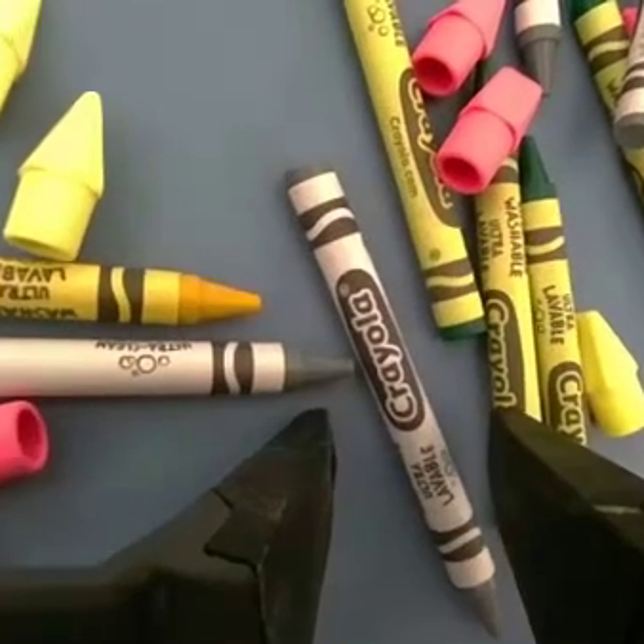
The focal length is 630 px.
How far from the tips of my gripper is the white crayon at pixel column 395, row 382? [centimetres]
roughly 1.2 cm
